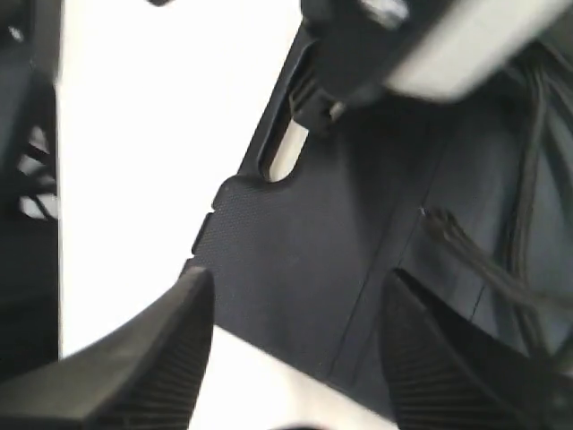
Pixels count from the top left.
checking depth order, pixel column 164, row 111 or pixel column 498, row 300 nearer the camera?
Pixel column 498, row 300
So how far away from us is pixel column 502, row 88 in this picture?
8.6 inches
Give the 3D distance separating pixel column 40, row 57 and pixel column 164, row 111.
5.5 inches
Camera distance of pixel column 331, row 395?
10.4 inches
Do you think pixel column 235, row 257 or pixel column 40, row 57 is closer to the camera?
Pixel column 235, row 257
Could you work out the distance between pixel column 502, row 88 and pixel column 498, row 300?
4.0 inches
